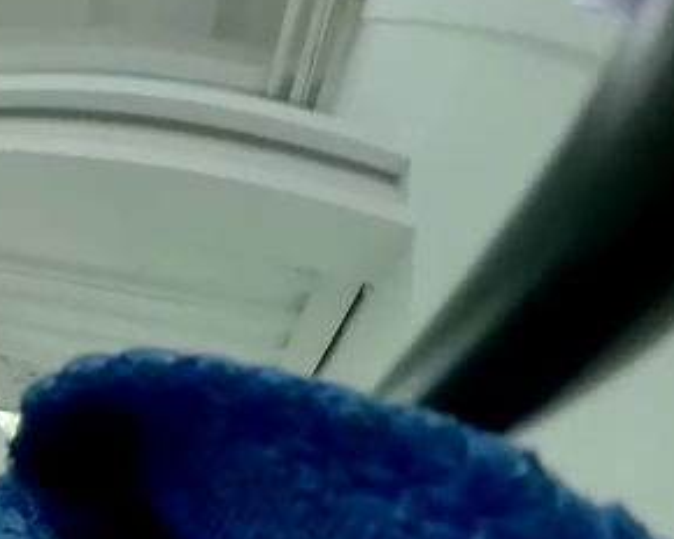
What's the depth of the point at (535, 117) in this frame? 24.7 inches.
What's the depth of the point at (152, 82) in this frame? 40.2 inches.
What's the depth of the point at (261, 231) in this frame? 38.6 inches.
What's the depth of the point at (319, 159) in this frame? 45.0 inches.
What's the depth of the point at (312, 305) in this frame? 55.2 inches.
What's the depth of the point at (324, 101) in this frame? 106.7 inches.
